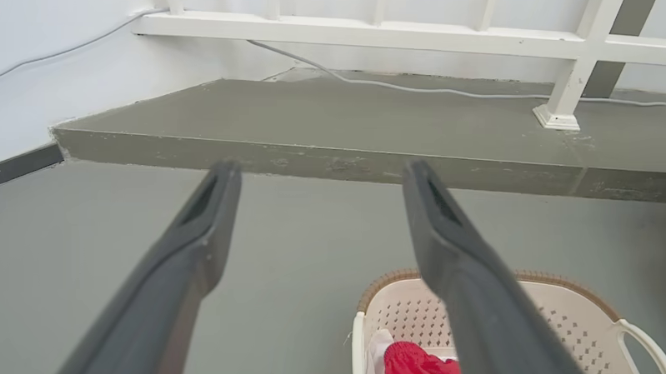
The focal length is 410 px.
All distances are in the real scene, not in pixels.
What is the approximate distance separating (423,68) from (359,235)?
21.44 inches

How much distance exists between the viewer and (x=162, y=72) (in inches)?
33.18

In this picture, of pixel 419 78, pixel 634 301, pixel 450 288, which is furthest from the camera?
pixel 419 78

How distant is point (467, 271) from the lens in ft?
0.257

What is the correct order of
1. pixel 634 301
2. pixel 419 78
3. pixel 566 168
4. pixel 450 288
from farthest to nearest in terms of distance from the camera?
pixel 419 78 > pixel 566 168 > pixel 634 301 > pixel 450 288

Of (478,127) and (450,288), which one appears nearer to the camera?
(450,288)

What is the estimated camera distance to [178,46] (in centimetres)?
83.2

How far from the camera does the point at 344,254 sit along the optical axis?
0.677m

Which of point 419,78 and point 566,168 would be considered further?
point 419,78

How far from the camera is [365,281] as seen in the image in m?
0.641

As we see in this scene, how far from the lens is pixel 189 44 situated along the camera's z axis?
2.774 feet

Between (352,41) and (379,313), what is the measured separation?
1.632 feet

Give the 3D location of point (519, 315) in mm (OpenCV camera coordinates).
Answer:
(30, 21, 69)

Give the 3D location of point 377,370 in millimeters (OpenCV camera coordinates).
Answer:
(46, 194, 454)

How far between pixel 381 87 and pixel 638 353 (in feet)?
2.169

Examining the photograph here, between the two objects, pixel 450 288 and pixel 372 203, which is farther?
pixel 372 203

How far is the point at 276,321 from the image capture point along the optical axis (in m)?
0.583

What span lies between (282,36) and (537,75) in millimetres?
675

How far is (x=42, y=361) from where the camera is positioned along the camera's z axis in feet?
1.694

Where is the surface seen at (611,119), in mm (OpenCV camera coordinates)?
(598, -146, 893)

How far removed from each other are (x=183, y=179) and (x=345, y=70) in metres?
0.512

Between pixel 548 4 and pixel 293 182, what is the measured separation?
608 mm

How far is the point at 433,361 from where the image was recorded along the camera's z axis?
1.535 feet
